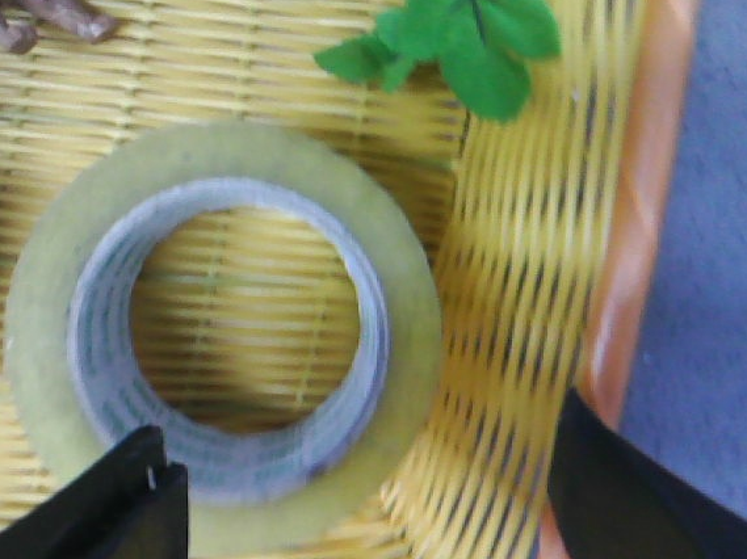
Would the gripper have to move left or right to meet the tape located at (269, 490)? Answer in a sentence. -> Relative to the gripper, the tape located at (269, 490) is on the left.
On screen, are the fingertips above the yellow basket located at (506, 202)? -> No.
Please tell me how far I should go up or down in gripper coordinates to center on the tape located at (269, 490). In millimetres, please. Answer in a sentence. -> The up/down offset of the tape located at (269, 490) from the tool axis, in gripper coordinates, is 39 mm down.
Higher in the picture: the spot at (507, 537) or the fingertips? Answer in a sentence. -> The fingertips are higher in the picture.
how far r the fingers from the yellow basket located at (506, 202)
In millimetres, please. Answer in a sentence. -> The distance from the fingertips to the yellow basket located at (506, 202) is 106 mm.
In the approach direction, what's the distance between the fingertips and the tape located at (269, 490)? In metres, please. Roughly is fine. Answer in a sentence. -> The remaining forward travel before the fingers are even with the tape located at (269, 490) is 0.04 m.
